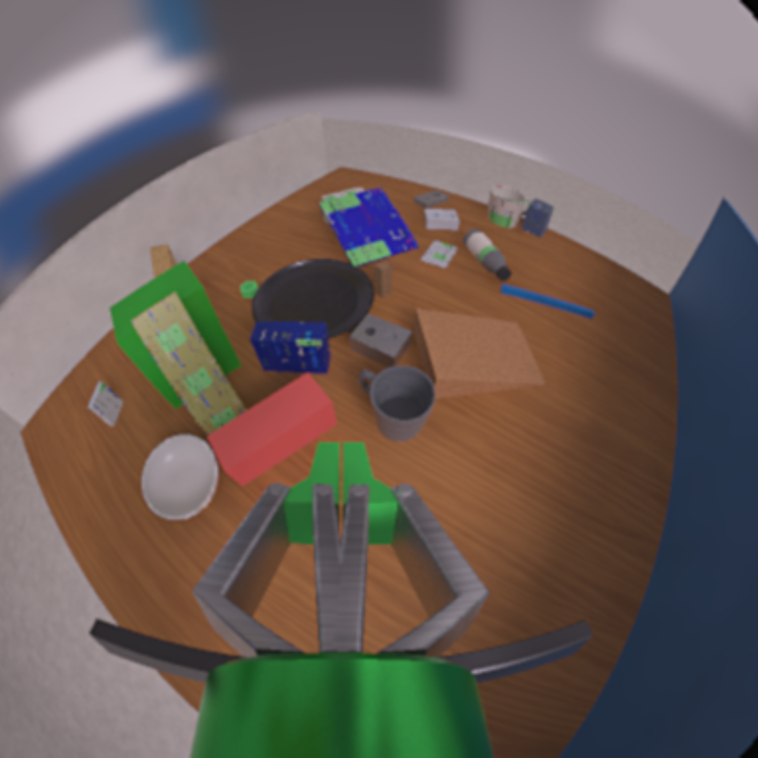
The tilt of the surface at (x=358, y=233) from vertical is 66°.
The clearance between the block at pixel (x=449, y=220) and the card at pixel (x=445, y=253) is 55 mm.
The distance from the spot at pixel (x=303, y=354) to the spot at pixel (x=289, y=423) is 115 mm.
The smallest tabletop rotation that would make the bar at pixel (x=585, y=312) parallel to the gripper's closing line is 19°.
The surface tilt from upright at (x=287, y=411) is 90°.
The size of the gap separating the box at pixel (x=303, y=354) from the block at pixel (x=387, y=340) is 32 mm.
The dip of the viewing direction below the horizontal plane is 56°.
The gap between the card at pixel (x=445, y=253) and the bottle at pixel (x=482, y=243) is 19 mm.
